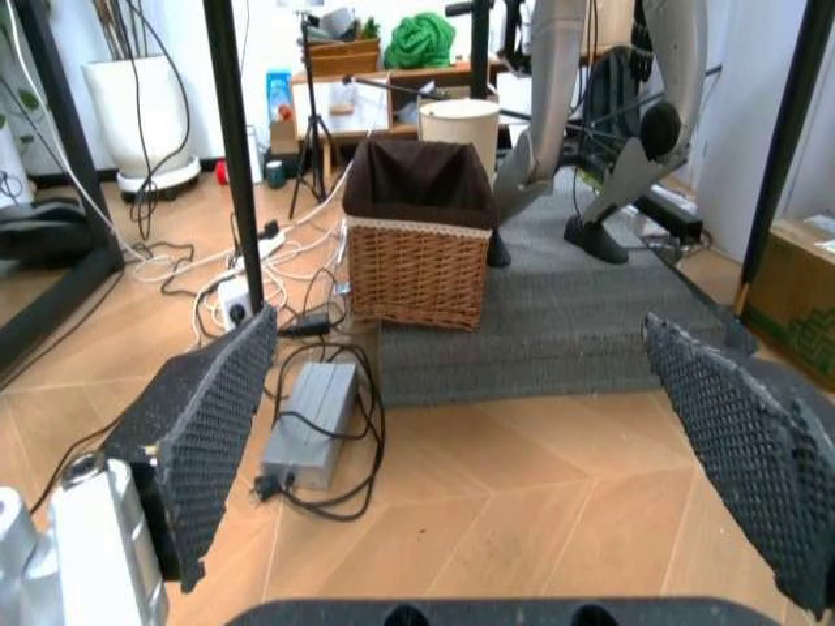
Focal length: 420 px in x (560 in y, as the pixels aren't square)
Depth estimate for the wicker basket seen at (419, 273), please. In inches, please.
35.9 in

